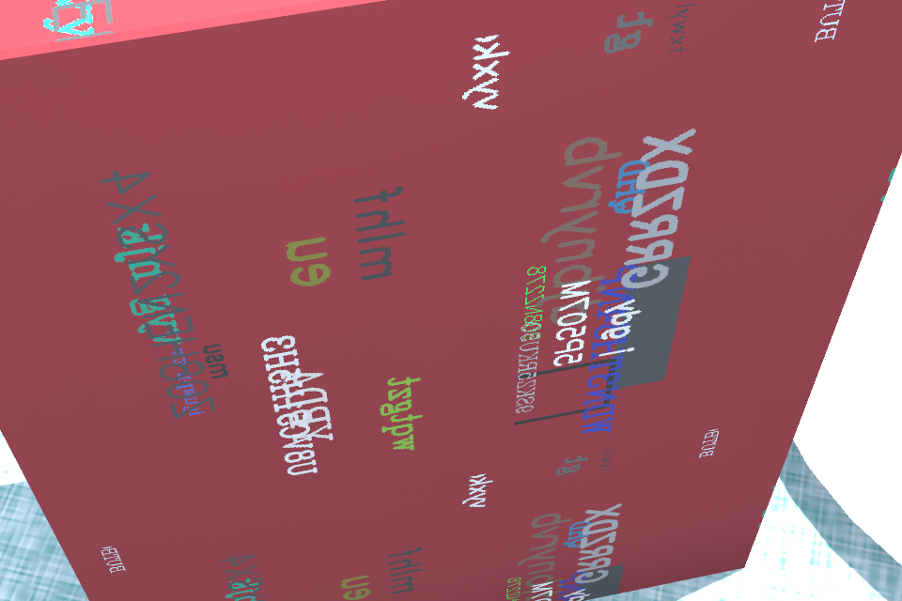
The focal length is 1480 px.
- closer: the surface at (x=865, y=584) or the surface at (x=392, y=475): The surface at (x=392, y=475)
- farther item, the surface at (x=580, y=381) vs the surface at (x=619, y=124): The surface at (x=580, y=381)
- real distance the surface at (x=580, y=381) to the surface at (x=647, y=64): 8 cm
- the surface at (x=125, y=573) observed depth: 30 cm
- depth at the surface at (x=647, y=64): 21 cm
- estimated depth of the surface at (x=598, y=87): 21 cm
